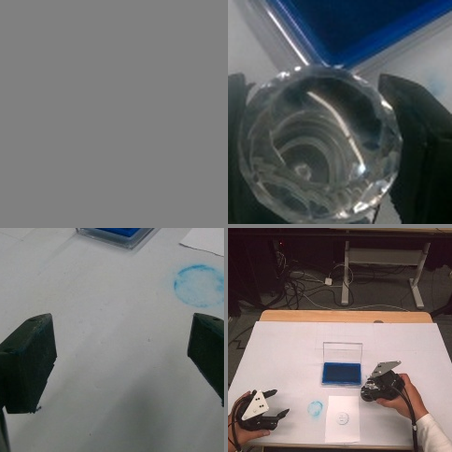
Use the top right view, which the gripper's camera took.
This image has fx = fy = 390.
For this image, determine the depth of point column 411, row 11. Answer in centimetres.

16.3 centimetres from the camera.

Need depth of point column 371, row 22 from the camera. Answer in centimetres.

About 15.8 centimetres from the camera.

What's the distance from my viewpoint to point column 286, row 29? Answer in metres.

The depth is 0.152 metres.

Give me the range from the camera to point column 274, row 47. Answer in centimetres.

That's 16.3 centimetres.

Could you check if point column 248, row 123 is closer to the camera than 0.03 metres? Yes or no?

No

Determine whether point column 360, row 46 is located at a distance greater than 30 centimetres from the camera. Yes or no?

No

